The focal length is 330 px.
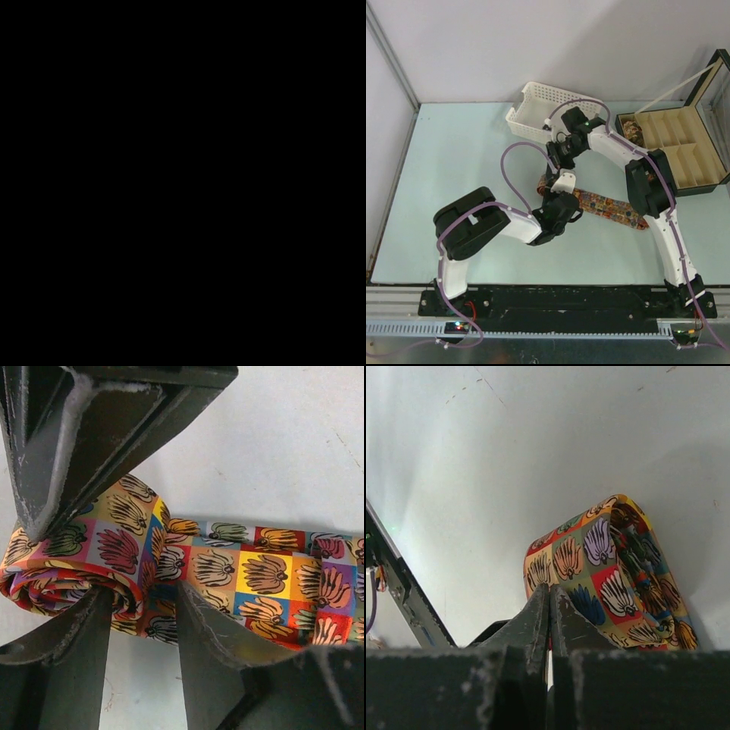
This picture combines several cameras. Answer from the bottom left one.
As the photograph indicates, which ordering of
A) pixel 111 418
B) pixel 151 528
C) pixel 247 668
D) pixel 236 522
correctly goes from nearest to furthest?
pixel 247 668, pixel 111 418, pixel 151 528, pixel 236 522

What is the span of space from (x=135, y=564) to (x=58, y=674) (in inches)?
2.62

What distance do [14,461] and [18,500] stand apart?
0.54 inches

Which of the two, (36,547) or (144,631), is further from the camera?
(144,631)

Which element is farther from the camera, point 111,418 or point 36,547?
point 36,547

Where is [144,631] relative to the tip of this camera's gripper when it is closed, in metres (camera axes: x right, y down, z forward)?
(0.002, 0.022, 0.005)

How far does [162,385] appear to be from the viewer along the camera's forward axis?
77 mm

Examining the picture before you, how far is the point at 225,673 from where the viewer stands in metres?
0.061

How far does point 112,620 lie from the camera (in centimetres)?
15.2

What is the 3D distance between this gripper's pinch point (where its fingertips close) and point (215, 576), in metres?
0.035

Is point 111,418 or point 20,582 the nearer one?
point 111,418

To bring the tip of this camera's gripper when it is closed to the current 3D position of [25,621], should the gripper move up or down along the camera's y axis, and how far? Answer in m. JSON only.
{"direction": "down", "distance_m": 0.020}

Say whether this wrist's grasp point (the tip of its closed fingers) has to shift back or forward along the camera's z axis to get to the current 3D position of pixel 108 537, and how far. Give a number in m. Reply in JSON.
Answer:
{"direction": "back", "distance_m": 0.025}

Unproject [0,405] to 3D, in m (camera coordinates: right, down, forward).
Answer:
(-0.056, -0.044, 0.095)

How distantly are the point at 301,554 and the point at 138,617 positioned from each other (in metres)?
0.078

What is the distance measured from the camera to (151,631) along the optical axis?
153 millimetres

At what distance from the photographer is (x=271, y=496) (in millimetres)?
175

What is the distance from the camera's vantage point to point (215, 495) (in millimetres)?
177

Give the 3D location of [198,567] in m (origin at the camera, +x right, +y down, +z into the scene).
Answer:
(0.007, 0.009, 0.155)

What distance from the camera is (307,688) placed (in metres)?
0.039

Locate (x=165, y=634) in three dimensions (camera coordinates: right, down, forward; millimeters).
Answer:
(-8, 40, 152)

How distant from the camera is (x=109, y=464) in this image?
9.4 cm

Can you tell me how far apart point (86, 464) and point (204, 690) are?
6.6 cm

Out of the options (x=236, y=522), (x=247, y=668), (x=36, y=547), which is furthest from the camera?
(x=236, y=522)

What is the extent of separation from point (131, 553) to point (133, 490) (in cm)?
2.8

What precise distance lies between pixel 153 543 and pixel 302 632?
0.075 metres

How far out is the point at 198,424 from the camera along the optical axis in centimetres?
19.1
